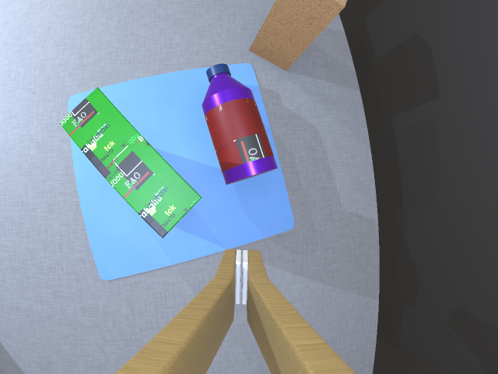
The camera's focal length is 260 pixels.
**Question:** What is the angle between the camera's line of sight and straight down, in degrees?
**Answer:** 17 degrees.

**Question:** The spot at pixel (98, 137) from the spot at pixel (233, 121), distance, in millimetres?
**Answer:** 157 mm.

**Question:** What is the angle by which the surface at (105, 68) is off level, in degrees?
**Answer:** 0 degrees.

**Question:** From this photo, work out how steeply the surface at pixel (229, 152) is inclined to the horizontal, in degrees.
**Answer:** 48 degrees.

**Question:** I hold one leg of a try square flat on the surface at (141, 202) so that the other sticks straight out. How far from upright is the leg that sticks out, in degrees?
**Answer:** 0 degrees.

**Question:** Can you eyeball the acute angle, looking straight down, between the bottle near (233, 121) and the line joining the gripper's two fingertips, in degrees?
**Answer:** 70 degrees.

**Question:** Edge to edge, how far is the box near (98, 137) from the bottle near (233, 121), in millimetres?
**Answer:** 46 mm.

